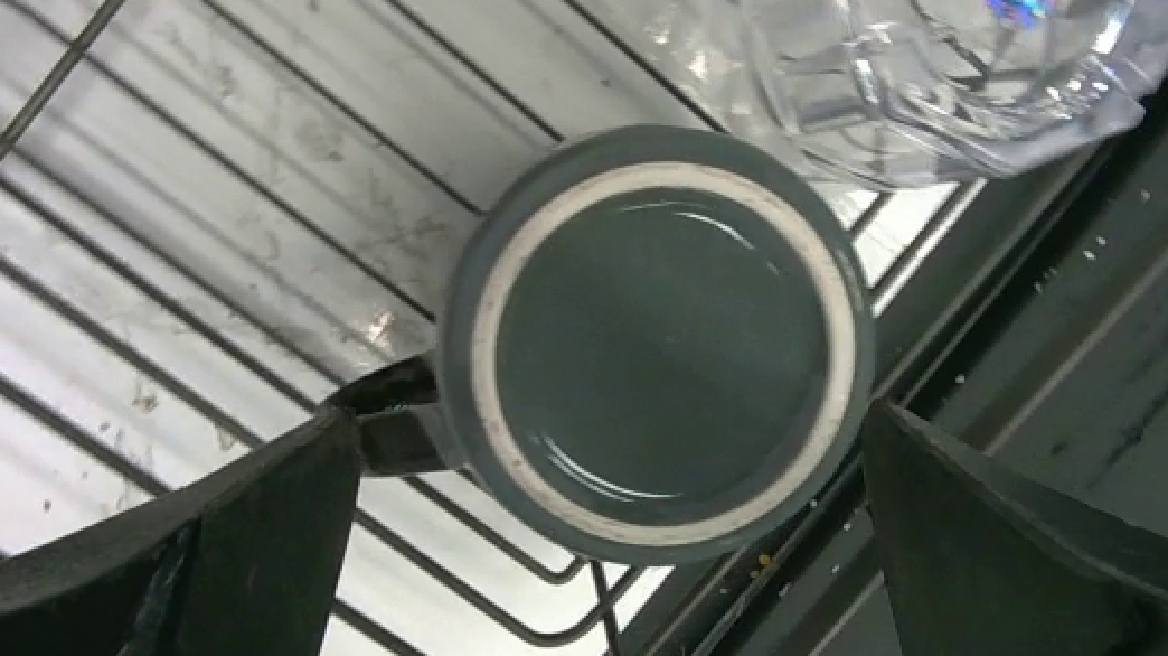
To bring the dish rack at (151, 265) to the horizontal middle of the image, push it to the right.
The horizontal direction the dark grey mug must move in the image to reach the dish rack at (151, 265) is left.
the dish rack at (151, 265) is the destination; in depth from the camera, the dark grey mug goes farther
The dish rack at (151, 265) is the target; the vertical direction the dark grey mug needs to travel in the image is up.
